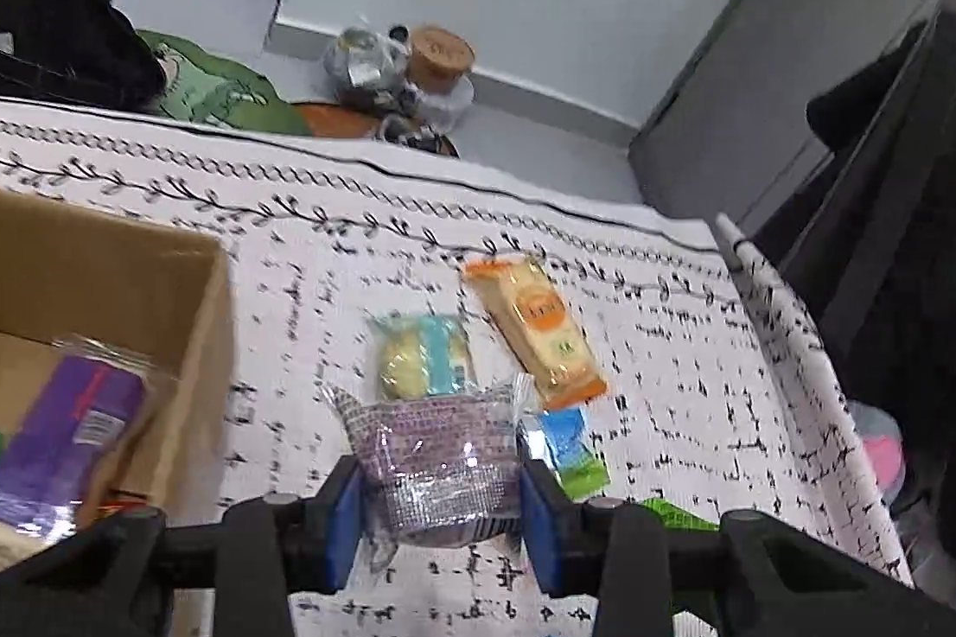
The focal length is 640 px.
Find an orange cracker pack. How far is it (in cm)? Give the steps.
Pixel: (538, 323)
Edges: (492, 257), (584, 402)
Apparent size = √((584 − 492)² + (402 − 257)²) = 172 px
Real size ≈ 10.2 cm
Depth = focal length × real size ÷ apparent size = 640 × 10.2 ÷ 172 = 38.0 cm
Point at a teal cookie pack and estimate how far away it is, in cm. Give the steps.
Pixel: (425, 353)
Edges: (375, 359), (470, 352)
Apparent size = √((470 − 375)² + (359 − 352)²) = 95 px
Real size ≈ 4.8 cm
Depth = focal length × real size ÷ apparent size = 640 × 4.8 ÷ 95 = 32.3 cm
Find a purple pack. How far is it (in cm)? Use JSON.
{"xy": [62, 436], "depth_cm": 21.4}
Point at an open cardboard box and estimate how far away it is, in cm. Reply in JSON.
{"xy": [19, 263], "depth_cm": 23.3}
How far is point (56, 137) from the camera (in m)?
0.347
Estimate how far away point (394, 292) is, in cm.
37.0
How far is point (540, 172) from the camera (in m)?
1.312
